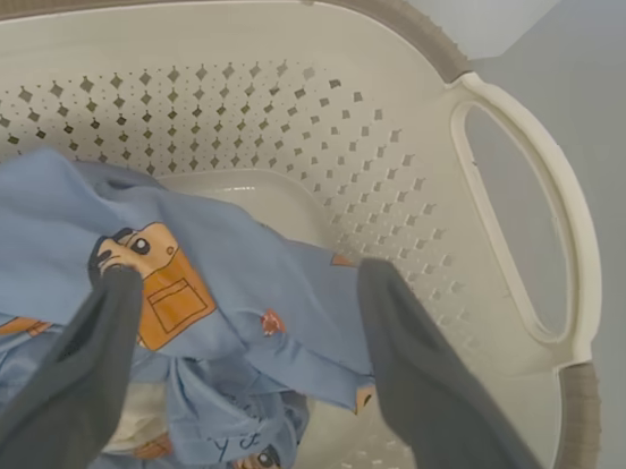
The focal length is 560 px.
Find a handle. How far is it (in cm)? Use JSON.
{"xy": [485, 97], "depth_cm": 20.0}
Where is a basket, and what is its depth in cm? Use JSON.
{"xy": [263, 84], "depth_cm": 25.5}
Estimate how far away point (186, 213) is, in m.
0.22
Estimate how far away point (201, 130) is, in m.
0.28
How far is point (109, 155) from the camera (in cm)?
27.0
